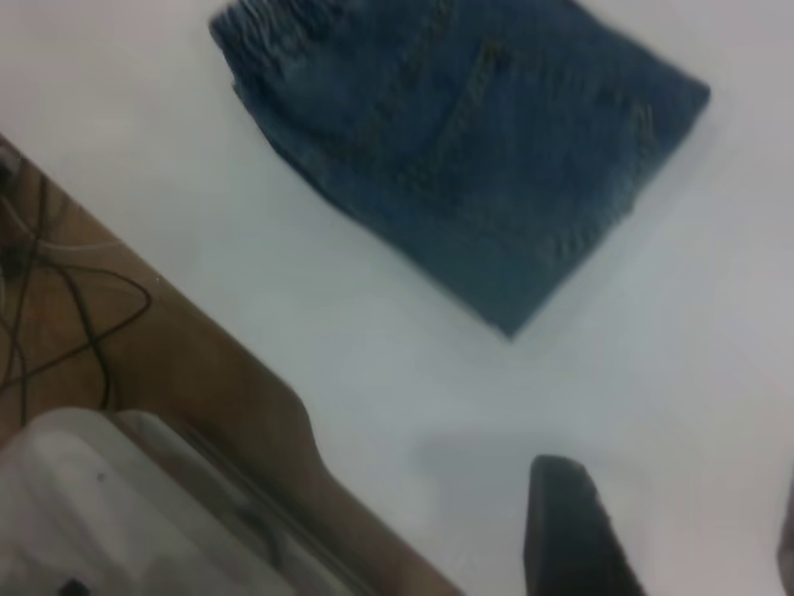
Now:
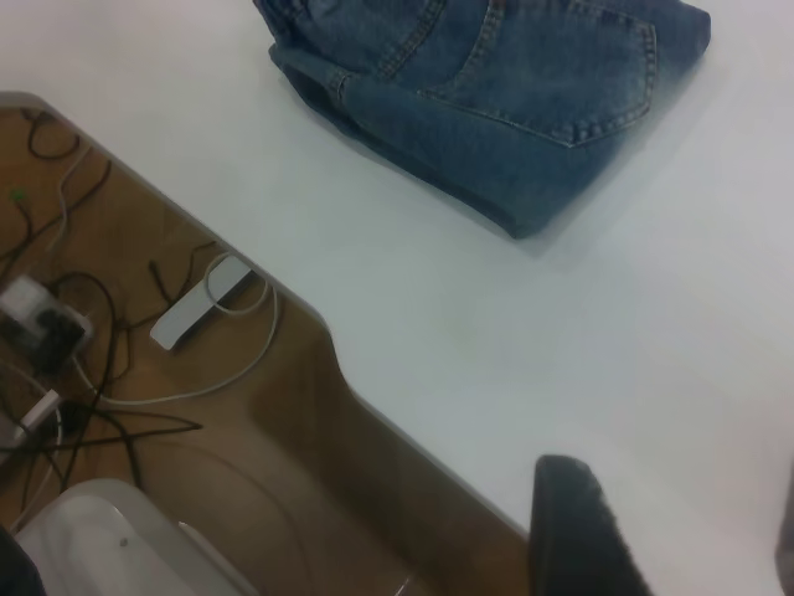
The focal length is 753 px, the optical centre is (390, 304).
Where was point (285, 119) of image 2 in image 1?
[250, 158]
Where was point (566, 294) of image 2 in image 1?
[535, 387]
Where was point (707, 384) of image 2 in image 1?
[653, 484]
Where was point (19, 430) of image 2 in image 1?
out of view
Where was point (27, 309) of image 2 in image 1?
out of view
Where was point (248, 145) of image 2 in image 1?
[211, 190]
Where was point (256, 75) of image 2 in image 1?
[212, 93]
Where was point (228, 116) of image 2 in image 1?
[186, 148]
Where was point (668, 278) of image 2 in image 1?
[630, 375]
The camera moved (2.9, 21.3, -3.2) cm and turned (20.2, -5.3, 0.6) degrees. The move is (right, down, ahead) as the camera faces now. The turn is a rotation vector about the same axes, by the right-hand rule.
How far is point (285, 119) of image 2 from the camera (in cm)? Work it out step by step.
In image 1: (250, 158)
Lens distortion: small
Corrected for the turn = (250, 158) rotated by (-20.2, 5.3, -0.6) degrees = (322, 428)
Parallax in y = 428 − 119 = 309 px
Pixels from centre = 428 − 304 = 124 px
Depth = (focal length × move down − pixels from centre × move ahead) ÷ parallax = (753 × 21.3 − 124 × (-3.2)) ÷ 309 = (16038.9 − (-396.8)) ÷ 309 = 16435.7 ÷ 309 = 53.2 cm
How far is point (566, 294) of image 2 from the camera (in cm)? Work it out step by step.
In image 1: (535, 387)
Lens distortion: small
Corrected for the turn = (535, 387) rotated by (-20.2, 5.3, -0.6) degrees = (633, 683)
Parallax in y = 683 − 294 = 389 px
Pixels from centre = 683 − 304 = 379 px
Depth = (focal length × move down − pixels from centre × move ahead) ÷ parallax = (753 × 21.3 − 379 × (-3.2)) ÷ 389 = (16038.9 − (-1212.8)) ÷ 389 = 17251.7 ÷ 389 = 44.3 cm
